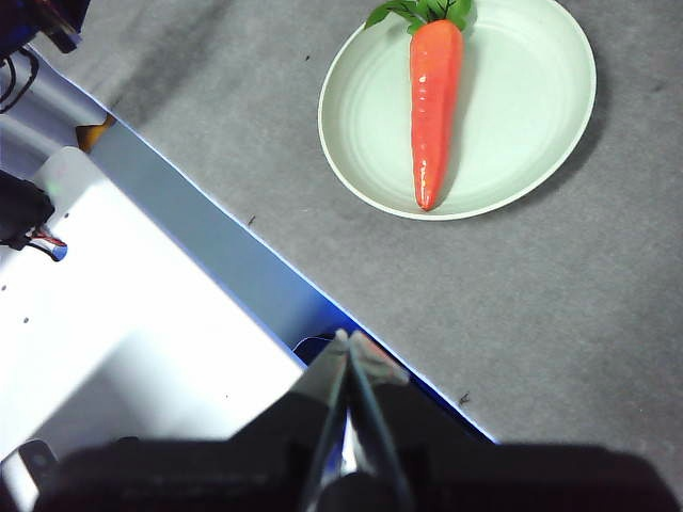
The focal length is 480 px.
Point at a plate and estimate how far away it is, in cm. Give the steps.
Pixel: (522, 116)
Edges: (319, 135), (595, 87)
Apparent size = sqrt((595 - 319)^2 + (135 - 87)^2) = 280 px
Real size: about 19.6 cm
Depth = focal length * real size / apparent size = 480 * 19.6 / 280 = 33.6 cm
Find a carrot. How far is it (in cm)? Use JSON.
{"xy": [435, 108], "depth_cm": 34.5}
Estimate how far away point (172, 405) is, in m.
0.375
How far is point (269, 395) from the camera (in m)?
0.352
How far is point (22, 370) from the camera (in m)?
0.433
